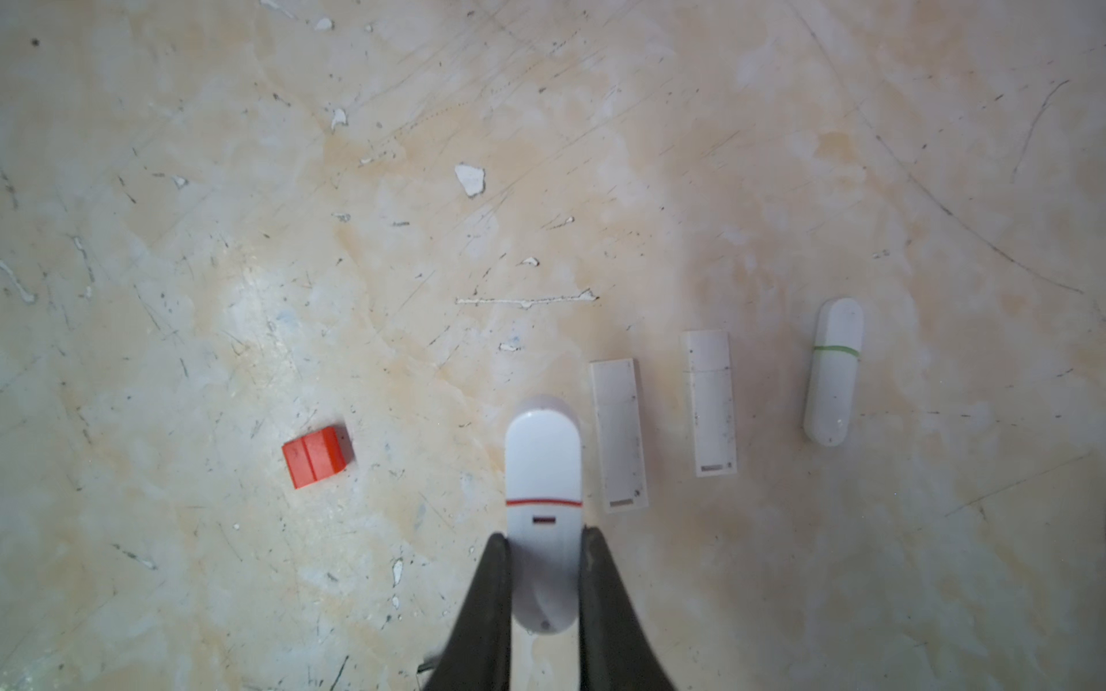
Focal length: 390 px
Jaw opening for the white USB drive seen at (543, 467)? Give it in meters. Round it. 0.02
